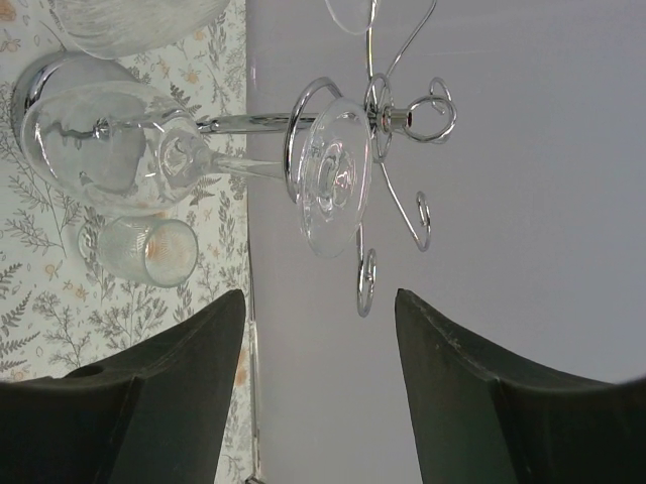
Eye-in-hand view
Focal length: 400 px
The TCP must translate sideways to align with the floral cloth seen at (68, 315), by 26.8 cm left.
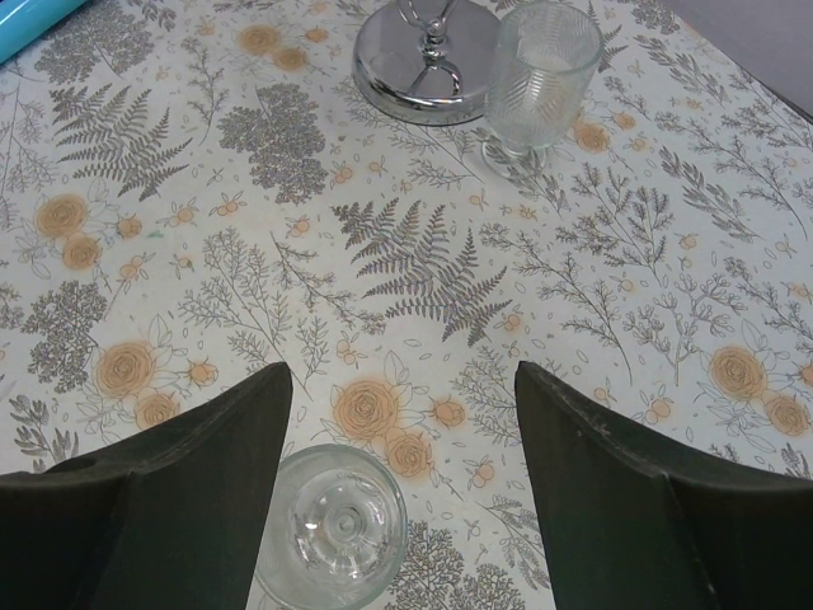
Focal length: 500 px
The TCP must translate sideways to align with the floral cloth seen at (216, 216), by 15.0 cm left.
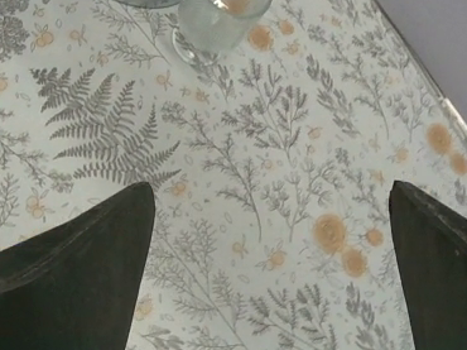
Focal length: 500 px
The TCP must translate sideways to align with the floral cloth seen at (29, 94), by 21.3 cm left.
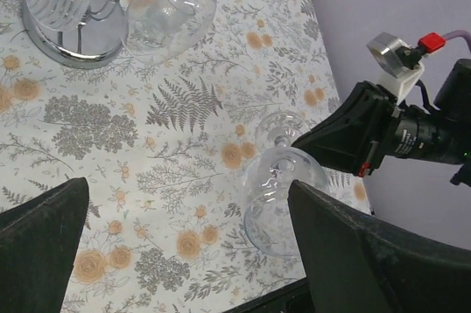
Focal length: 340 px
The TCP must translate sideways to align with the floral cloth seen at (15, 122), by 21.8 cm left.
